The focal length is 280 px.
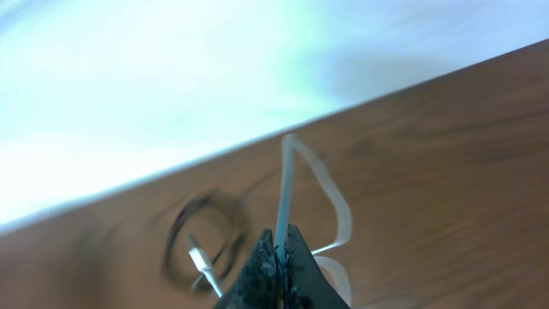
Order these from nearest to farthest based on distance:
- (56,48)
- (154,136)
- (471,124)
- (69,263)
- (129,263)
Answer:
1. (56,48)
2. (471,124)
3. (154,136)
4. (129,263)
5. (69,263)

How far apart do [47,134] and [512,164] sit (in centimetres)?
67.7

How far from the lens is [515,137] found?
386mm

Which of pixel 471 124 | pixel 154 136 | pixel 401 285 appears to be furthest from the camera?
pixel 154 136

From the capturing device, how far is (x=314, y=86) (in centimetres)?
42.4

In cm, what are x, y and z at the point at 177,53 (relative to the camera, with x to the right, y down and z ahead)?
(-11.3, -11.9, 33.1)

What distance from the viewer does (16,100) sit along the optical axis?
357mm

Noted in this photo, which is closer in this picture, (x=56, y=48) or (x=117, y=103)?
(x=56, y=48)

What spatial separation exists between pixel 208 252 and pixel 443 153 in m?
0.413

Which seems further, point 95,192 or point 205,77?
point 95,192

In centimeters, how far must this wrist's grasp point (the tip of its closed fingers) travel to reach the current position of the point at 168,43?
29.9

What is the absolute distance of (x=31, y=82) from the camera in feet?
1.102

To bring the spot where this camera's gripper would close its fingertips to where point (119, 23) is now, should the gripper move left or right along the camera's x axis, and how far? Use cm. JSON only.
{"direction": "left", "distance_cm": 15.8}

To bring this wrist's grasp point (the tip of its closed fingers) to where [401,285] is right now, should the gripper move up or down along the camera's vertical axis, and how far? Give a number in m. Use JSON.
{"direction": "down", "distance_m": 0.143}

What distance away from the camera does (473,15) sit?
0.351 m

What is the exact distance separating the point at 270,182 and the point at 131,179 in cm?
32.9

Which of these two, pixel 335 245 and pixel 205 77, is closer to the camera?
pixel 205 77

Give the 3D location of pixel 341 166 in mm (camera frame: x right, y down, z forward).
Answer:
(115, 22, 458)

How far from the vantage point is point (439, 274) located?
0.362 m

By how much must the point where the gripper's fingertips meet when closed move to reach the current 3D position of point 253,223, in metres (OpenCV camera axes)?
(-0.031, 0.085, 0.382)

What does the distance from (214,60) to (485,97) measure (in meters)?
0.404

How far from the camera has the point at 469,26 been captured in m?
0.367

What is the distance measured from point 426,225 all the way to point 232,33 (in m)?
0.360

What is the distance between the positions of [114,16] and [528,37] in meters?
0.552

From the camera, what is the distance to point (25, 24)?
27.4 cm

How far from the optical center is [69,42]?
0.297m

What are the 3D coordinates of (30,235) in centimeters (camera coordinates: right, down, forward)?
(-57.8, 19.7, 66.1)
